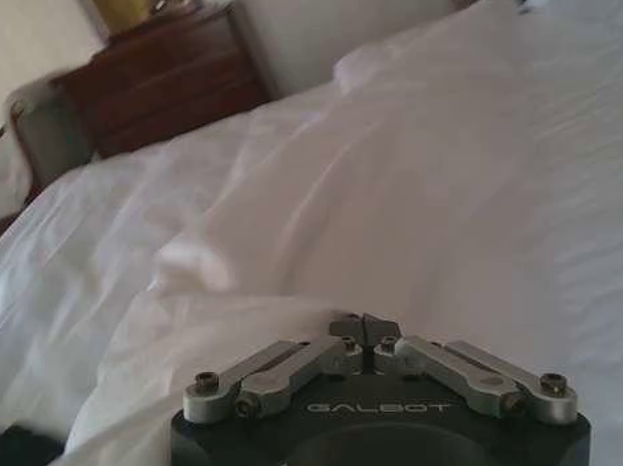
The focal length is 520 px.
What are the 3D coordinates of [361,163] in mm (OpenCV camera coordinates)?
(52, -72, 532)

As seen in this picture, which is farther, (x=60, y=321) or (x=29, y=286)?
(x=29, y=286)

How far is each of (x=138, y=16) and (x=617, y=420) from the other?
345.6 centimetres

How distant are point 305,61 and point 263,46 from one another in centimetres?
29.0

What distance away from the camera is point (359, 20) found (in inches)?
128.87

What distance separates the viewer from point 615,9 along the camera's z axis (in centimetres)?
110.3

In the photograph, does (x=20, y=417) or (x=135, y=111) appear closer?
(x=20, y=417)

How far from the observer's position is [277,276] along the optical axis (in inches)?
17.53

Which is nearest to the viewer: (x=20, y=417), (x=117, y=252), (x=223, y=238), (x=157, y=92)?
(x=223, y=238)

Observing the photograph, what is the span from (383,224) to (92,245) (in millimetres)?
848

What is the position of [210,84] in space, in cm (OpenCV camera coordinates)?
(-58.6, -86.5, 300.0)

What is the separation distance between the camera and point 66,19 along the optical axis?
3259 millimetres

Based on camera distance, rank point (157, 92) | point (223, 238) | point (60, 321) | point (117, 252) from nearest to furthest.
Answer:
point (223, 238) < point (60, 321) < point (117, 252) < point (157, 92)

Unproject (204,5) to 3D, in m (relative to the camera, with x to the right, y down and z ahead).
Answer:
(-0.660, -1.410, 3.178)

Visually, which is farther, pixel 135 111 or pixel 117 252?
pixel 135 111

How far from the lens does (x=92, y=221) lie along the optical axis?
1.272 m

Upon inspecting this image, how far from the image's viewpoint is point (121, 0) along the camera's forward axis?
3.181 metres

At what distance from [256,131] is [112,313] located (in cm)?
76.7

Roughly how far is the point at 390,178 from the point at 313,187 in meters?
0.081

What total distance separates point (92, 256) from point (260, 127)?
0.597 meters

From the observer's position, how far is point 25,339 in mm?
884

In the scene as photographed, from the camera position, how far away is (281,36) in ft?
10.894

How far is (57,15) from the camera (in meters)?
3.246
